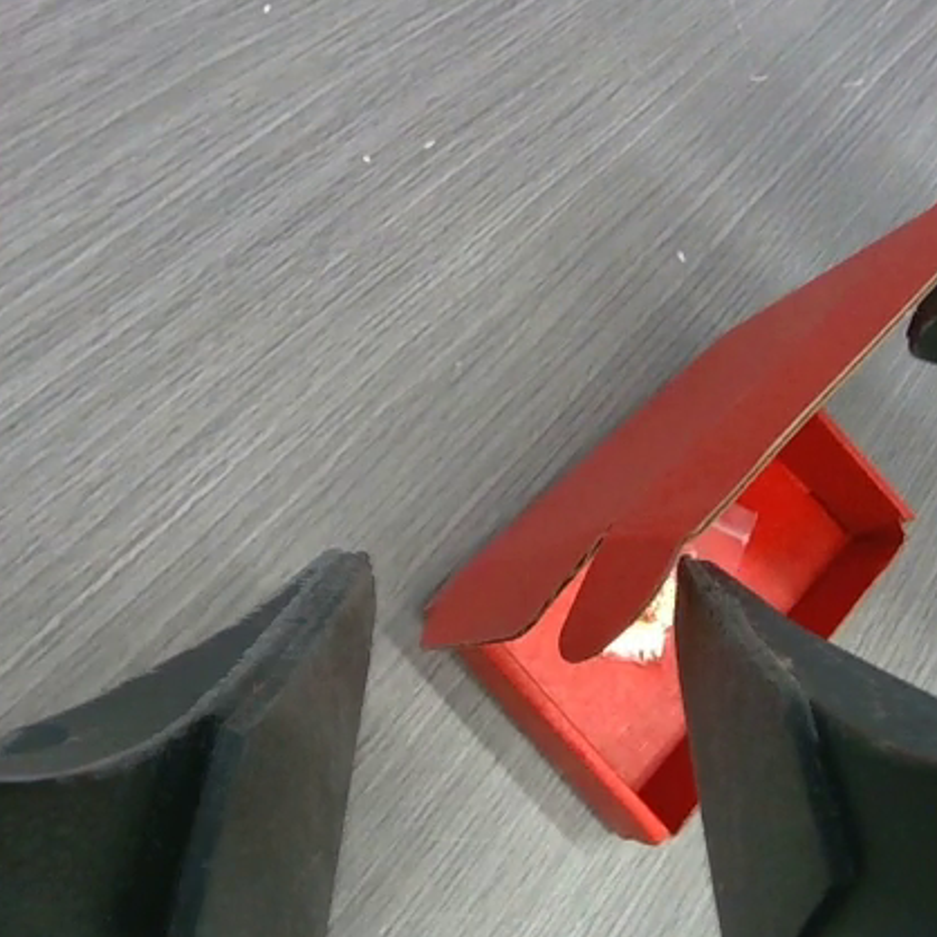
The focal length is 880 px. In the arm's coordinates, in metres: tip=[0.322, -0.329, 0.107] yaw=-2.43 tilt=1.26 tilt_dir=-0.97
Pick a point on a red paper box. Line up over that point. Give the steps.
Red paper box: at (731, 469)
Spot straight below the gripper: (494, 596)
Error right in the image ≈ 0.024 m
Error up in the image ≈ 0.012 m
Image right, in the arm's axes = (cos(yaw), sin(yaw)) = (cos(-2.43), sin(-2.43)) = (-0.757, -0.653)
Image up, in the arm's axes = (-sin(yaw), cos(yaw)) = (0.653, -0.757)
Move = error right × image right + error up × image up = 0.024 × (-0.757, -0.653) + 0.012 × (0.653, -0.757) = (-0.010, -0.025) m
New position = tip + move = (0.322, -0.329) + (-0.010, -0.025) = (0.312, -0.354) m
Length of the move = √((-0.010)² + (-0.025)²) = 0.027 m
Already lined up (within 0.02 m)? 0.027 ≥ 0.02, so no
